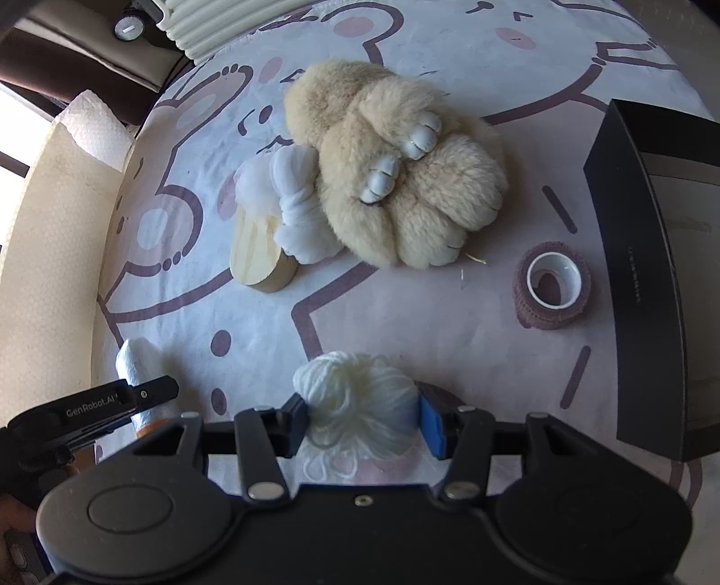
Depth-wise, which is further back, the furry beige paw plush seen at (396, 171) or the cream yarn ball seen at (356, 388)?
The furry beige paw plush
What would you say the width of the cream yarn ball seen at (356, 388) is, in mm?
43 millimeters
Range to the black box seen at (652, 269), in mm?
108 millimeters
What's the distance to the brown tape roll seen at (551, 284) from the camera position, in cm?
17.3 centimeters
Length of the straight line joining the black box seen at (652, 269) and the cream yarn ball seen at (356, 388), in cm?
14.1 centimeters
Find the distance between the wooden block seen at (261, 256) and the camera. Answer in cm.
20.9 centimeters
